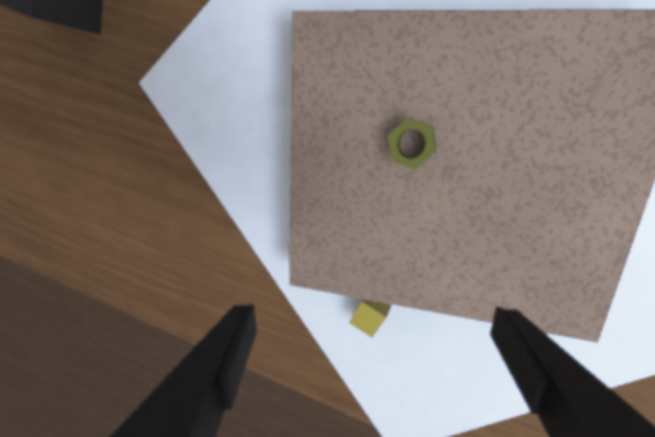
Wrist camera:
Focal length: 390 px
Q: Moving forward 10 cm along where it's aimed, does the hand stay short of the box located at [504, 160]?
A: yes
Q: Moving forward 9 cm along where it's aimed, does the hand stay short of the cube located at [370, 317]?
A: yes
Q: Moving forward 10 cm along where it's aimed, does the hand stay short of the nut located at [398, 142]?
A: yes
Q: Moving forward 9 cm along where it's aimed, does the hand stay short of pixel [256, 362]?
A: yes
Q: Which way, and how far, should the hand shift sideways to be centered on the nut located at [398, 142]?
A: right 2.3 cm
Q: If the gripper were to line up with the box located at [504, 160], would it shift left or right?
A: right
